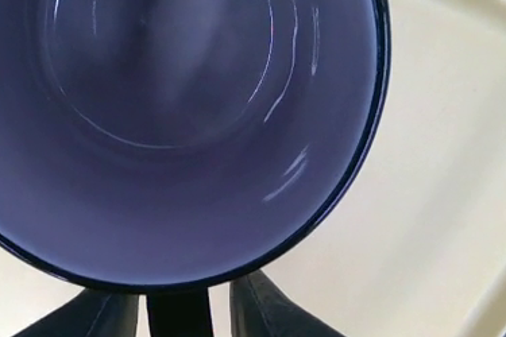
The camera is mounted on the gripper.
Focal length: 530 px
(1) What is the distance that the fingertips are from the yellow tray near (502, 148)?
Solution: 13 centimetres
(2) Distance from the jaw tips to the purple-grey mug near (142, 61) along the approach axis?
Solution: 6 centimetres
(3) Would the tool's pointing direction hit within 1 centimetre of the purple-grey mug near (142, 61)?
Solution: nope
